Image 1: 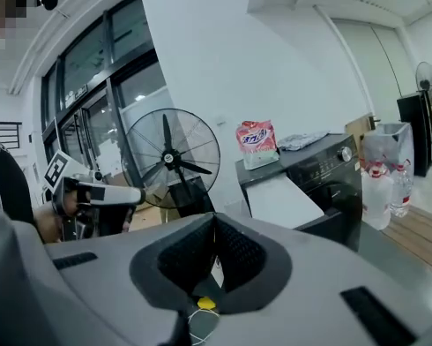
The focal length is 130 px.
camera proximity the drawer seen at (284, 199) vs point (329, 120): The drawer seen at (284, 199)
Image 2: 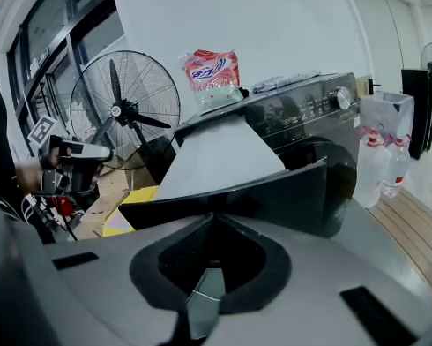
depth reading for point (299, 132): 31.2 centimeters
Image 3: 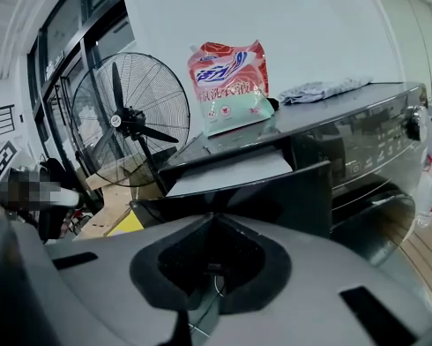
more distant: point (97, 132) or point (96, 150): Point (97, 132)
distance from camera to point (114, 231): 59.5 centimeters
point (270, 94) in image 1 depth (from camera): 111.4 centimeters
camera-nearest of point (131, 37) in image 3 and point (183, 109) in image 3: Point (183, 109) in image 3
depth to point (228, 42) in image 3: 61.2 centimeters
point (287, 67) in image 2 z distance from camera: 79.4 centimeters
